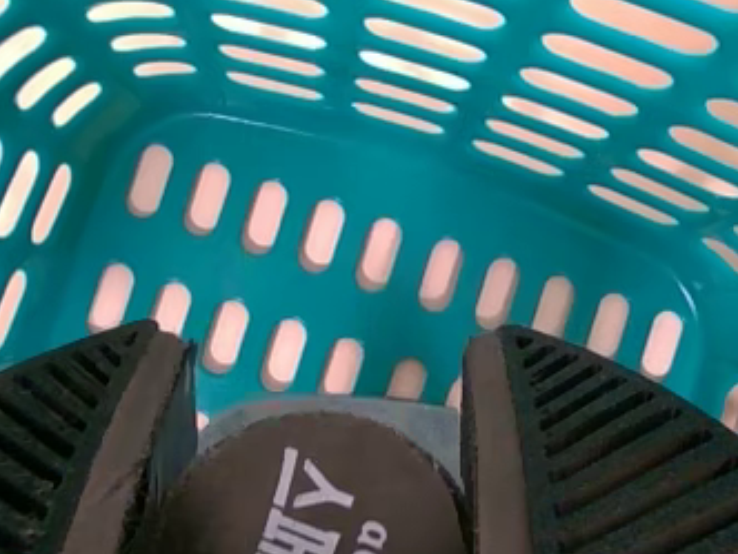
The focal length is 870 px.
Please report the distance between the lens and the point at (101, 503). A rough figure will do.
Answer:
0.09 meters
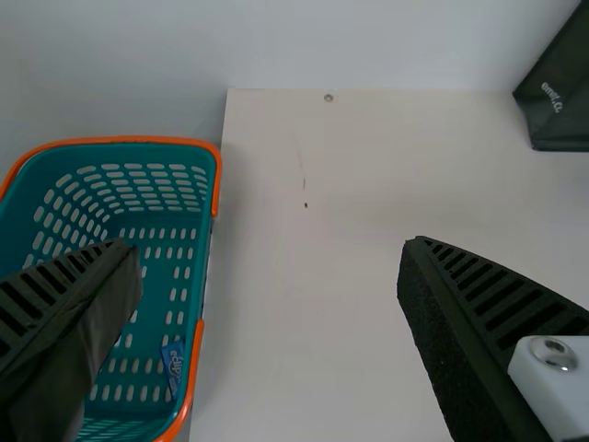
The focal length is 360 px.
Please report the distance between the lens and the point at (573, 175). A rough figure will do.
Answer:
0.53 meters
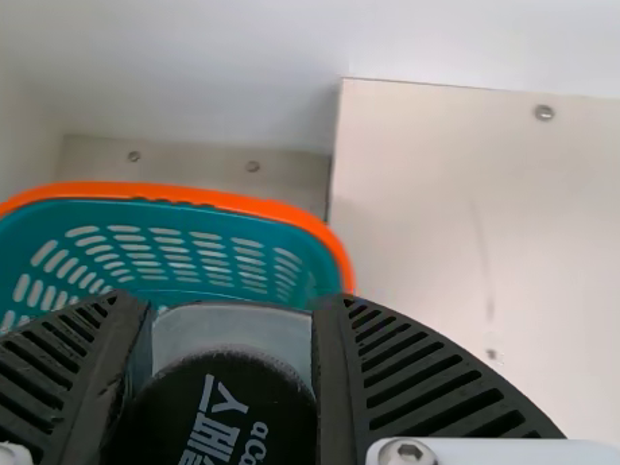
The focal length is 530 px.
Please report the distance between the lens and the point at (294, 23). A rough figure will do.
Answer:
0.41 meters
